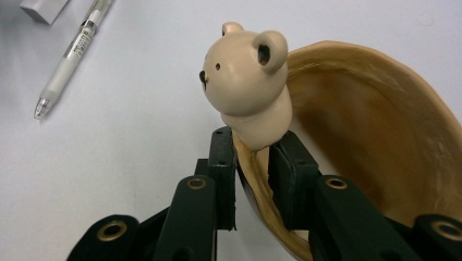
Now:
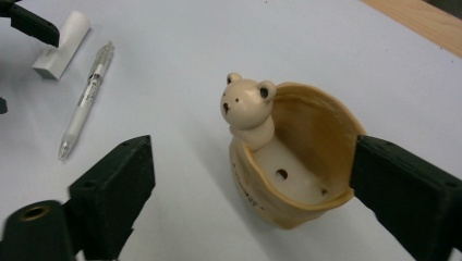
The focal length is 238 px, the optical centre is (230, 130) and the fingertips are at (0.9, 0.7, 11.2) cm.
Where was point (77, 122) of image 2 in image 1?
[60, 77]
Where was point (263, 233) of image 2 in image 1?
[260, 246]
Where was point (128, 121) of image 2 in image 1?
[118, 82]
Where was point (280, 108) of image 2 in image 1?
[313, 83]
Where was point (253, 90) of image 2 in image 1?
[247, 50]
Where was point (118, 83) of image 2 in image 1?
[115, 34]
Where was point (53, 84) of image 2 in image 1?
[45, 29]
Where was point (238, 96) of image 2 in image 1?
[220, 59]
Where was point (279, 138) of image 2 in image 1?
[307, 131]
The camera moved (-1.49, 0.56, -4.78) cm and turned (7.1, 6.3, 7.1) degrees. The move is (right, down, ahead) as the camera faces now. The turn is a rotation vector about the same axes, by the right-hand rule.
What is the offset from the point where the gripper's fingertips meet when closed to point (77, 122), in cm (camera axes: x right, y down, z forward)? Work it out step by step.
In image 1: (60, 77)
Lens distortion: small
Corrected for the turn = (60, 77) rotated by (-7.1, -6.3, -7.1) degrees = (16, 128)
Parallax in x = 16 - 77 = -61 px
Pixels from centre = 16 - 230 = -214 px
Depth = (focal length * move right - pixels from centre * move ahead) / parallax = (238 * (-1.49) - (-214) * (-4.78)) / (-61) = (-354.62 - 1022.92) / (-61) = -1377.54 / (-61) = 22.6 cm
Right of the camera ~ -14.7 cm
Down from the camera ~ -0.8 cm
From the fingertips = (right, down, depth) - fingertips = (-14.7, -0.8, 22.6) - (0.9, 0.7, 11.2) = (-15.6, -1.5, 11.4) cm
Between the fingers? no
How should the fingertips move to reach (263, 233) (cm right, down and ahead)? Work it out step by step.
In image 1: (260, 246)
Lens distortion: small
Corrected for the turn = (260, 246) rotated by (-7.1, -6.3, -7.1) degrees = (252, 280)
Parallax in y = 280 - 233 = 47 px
Pixels from centre = 280 - 130 = 150 px
Depth = (focal length * move down - pixels from centre * move ahead) / parallax = (238 * 0.56 - 150 * (-4.78)) / 47 = (133.28 - (-717)) / 47 = 850.28 / 47 = 18.1 cm
Right of the camera = (x - centre x) * depth / focal length = (263 - 230) * 18.1 / 238 = 2.5 cm
Down from the camera = (y - centre y) * depth / focal length = (233 - 130) * 18.1 / 238 = 7.8 cm
From the fingertips = (right, down, depth) - fingertips = (2.5, 7.8, 18.1) - (0.9, 0.7, 11.2) = (1.6, 7.1, 6.9) cm
Between the fingers? no
